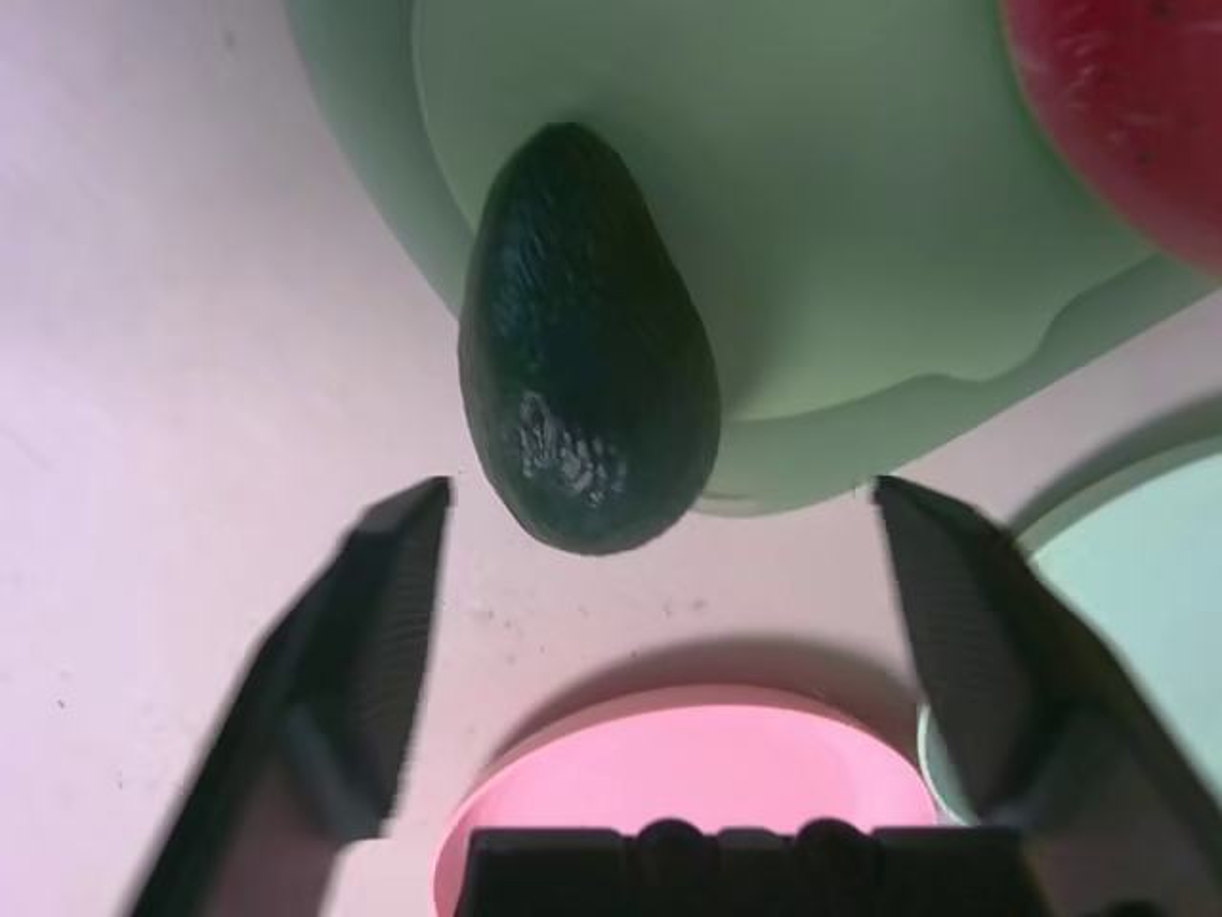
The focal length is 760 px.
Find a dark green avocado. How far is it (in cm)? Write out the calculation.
Position in the image: (592, 400)
Edge pixels: (513, 157), (641, 543)
Apparent span = √((641 − 513)² + (543 − 157)²) = 407 px
Real span ≈ 8.8 cm
Distance = focal length × real span ÷ apparent span = 760 × 8.8 ÷ 407 = 16.4 cm
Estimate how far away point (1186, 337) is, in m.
0.199
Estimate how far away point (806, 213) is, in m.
0.182
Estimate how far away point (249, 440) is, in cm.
20.9
